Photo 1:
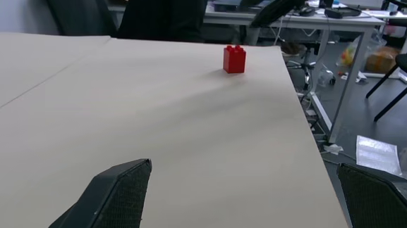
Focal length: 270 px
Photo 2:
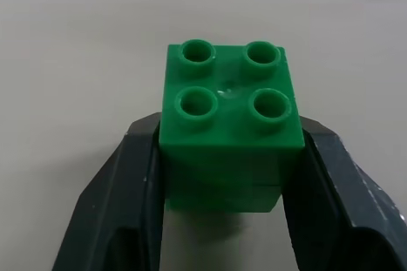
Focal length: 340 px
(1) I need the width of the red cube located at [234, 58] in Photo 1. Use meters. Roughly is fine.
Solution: 0.04 m.
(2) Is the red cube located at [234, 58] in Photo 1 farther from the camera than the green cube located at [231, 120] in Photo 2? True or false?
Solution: True.
